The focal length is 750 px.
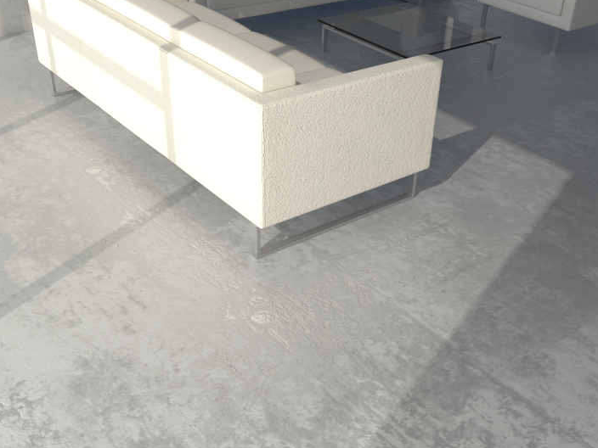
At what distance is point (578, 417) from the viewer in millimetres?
2010

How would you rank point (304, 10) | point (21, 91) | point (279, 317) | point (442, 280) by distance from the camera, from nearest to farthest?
point (279, 317)
point (442, 280)
point (21, 91)
point (304, 10)

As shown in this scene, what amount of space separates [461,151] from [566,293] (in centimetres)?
109

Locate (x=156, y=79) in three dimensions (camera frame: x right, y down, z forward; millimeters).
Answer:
(-513, -523, 2802)

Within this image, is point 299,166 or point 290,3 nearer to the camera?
point 299,166

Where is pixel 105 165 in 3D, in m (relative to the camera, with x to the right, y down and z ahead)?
(-0.80, -0.24, 3.21)

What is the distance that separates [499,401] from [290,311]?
711 mm

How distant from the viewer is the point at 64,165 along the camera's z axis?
10.5 feet

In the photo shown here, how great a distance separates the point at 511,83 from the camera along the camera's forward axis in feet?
13.7

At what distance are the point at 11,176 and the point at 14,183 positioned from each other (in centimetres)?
6

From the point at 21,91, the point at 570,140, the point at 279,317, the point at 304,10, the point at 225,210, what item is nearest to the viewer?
the point at 279,317

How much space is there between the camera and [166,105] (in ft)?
9.18

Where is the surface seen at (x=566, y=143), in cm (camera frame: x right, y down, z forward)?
(128, -38, 353)

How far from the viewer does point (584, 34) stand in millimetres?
5021

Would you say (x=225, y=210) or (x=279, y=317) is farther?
(x=225, y=210)

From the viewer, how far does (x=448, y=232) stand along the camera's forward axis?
2.83m

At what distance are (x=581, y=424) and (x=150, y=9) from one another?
2.08 m

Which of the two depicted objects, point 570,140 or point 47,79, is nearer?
point 570,140

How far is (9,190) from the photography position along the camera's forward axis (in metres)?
3.02

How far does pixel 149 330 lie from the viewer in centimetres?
231

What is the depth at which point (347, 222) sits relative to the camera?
2.86 m

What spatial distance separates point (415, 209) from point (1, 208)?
61.9 inches

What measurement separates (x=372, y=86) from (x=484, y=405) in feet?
3.67
